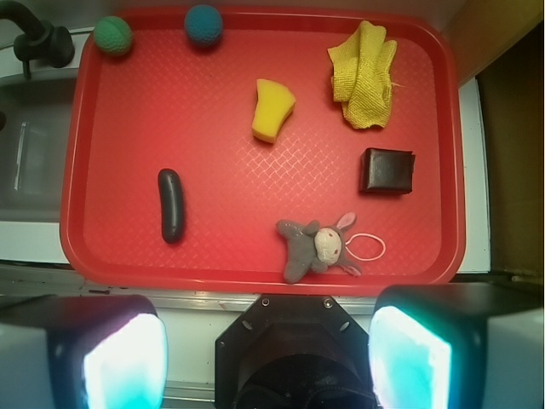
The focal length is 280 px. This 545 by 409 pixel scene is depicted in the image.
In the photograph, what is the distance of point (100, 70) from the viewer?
1.042 feet

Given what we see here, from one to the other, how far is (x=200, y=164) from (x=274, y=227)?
0.106 m

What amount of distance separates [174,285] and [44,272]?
164 mm

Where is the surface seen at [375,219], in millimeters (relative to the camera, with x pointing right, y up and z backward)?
(128, -12, -304)

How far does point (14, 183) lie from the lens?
0.318 meters

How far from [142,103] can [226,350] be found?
0.282 meters

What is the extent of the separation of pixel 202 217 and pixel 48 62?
27.6 cm

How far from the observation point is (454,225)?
0.951 feet

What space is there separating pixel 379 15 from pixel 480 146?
0.642ft

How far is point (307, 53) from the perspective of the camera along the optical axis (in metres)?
0.320

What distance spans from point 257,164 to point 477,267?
27.8cm

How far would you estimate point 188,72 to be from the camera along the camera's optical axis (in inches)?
12.51

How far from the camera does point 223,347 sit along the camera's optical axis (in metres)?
0.274

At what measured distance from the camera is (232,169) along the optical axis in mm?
309

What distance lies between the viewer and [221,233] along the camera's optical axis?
302mm

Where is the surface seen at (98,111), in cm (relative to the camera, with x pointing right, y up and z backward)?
(-18.5, 11.2, -31.4)

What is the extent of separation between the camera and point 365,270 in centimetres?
29.7

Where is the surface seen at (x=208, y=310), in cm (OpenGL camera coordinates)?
(-5.5, -11.0, -30.2)
